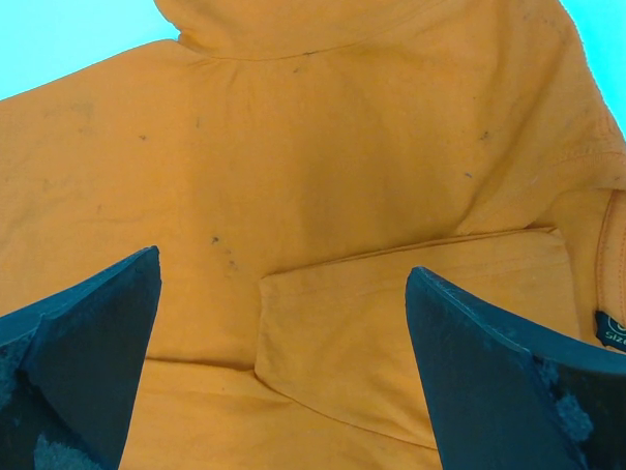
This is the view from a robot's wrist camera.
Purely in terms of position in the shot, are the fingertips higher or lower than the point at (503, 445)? The fingertips are higher in the shot.
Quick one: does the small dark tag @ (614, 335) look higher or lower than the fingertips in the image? In the image, the small dark tag @ (614, 335) appears lower than the fingertips.
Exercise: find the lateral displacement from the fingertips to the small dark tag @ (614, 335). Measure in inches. Something like 6.5 inches to the right.
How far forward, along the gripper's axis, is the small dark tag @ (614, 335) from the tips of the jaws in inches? The small dark tag @ (614, 335): 0.6 inches.
